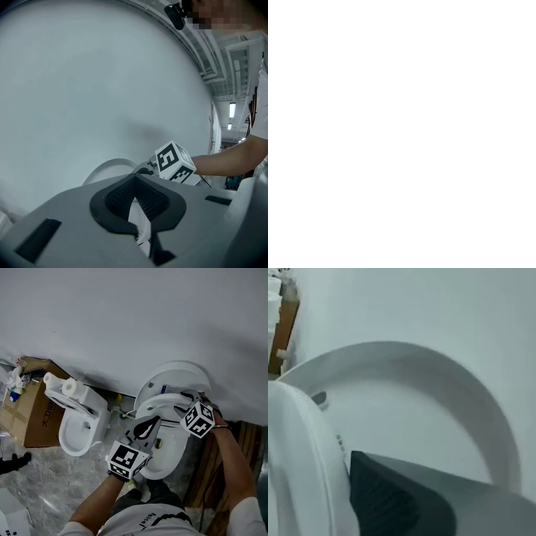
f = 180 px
Which is more close to camera, pixel <409, 437> or pixel <301, 320>? Pixel <409, 437>.
Pixel <393, 344> vs pixel <380, 279>: is the first one farther from the camera? Return a boolean. False
Guess how far pixel <315, 379> is from the lens. 24.3cm.
Does pixel <381, 373> or pixel <282, 351> sit farther from the camera? Pixel <282, 351>.
how far pixel <409, 437> from pixel <381, 373> 7.5cm.
What's the 3D distance pixel <393, 344> to pixel <380, 279>? 22.0cm.
how far away is pixel <282, 351> from pixel <315, 379> 95.2cm.
